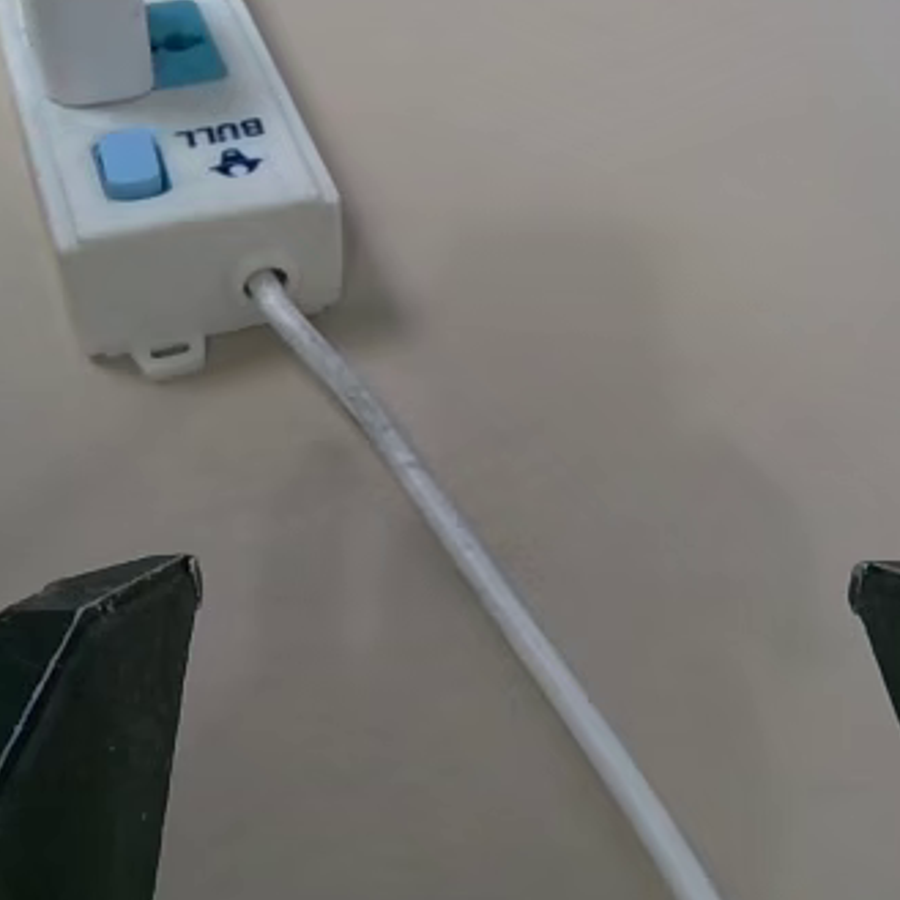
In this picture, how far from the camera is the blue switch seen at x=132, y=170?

Approximately 216mm

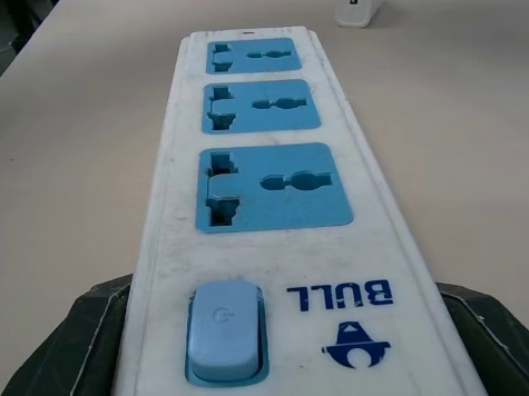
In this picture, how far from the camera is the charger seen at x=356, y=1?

Approximately 261mm

